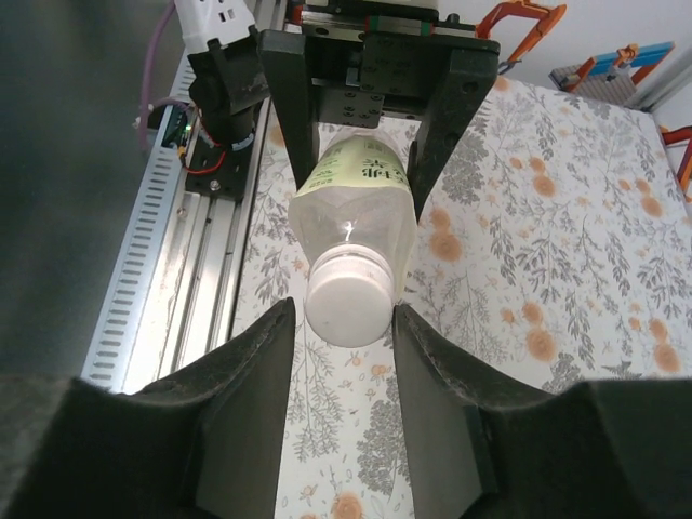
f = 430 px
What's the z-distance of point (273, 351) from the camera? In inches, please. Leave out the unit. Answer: 4.1
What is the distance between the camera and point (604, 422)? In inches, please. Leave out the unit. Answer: 1.3
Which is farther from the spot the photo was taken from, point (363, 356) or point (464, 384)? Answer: point (363, 356)
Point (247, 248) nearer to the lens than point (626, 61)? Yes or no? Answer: yes
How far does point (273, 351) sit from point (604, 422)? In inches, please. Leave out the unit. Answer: 3.2
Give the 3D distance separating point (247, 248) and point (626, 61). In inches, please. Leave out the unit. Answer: 31.1
